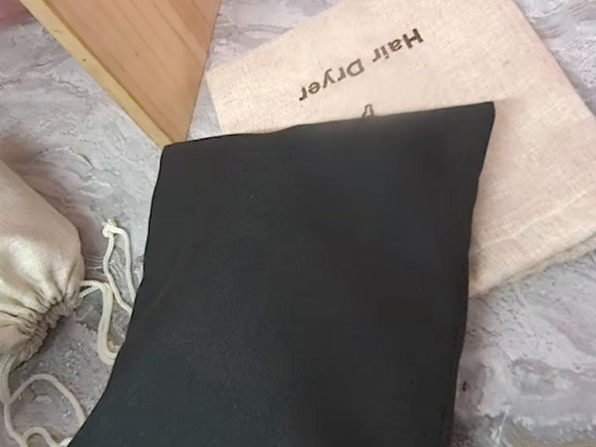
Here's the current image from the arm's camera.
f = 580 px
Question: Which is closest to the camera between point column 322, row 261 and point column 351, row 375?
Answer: point column 351, row 375

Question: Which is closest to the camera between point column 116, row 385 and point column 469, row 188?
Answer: point column 116, row 385

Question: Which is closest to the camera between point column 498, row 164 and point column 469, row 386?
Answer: point column 469, row 386

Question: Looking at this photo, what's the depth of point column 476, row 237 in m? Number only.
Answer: 0.298

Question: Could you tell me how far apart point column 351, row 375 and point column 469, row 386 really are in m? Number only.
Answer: 0.067

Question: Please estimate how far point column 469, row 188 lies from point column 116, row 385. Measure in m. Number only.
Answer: 0.189

